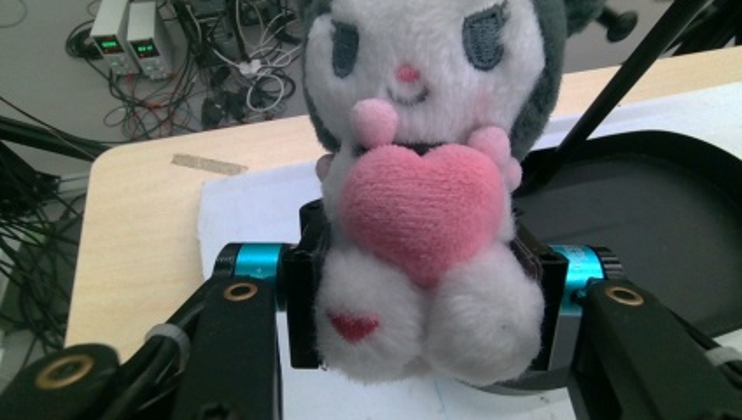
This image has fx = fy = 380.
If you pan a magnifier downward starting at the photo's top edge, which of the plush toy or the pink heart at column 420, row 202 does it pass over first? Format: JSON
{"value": "the plush toy"}

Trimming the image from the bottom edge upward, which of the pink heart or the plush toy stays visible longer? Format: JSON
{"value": "the plush toy"}

